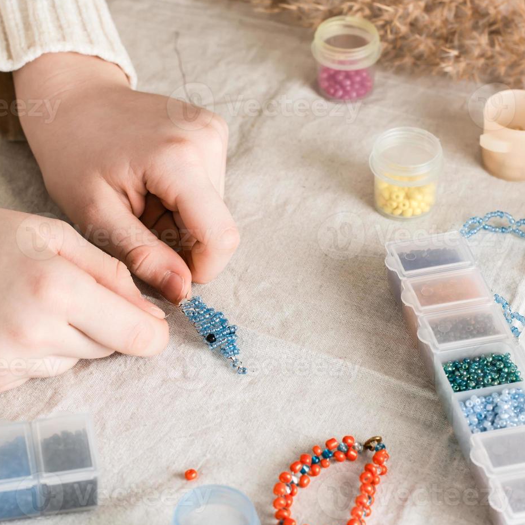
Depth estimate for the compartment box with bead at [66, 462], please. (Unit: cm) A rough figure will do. About 51 centimetres.
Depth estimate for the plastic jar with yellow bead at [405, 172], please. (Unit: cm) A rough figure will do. About 62 centimetres.
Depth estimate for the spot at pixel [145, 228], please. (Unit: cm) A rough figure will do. About 59 centimetres.
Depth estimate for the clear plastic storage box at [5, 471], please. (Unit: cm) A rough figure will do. About 51 centimetres.
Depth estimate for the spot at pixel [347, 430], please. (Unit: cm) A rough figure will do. About 54 centimetres.
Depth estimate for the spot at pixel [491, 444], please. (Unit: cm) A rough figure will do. About 52 centimetres.
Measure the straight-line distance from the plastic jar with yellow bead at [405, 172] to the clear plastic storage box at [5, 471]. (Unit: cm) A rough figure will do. About 24 centimetres.
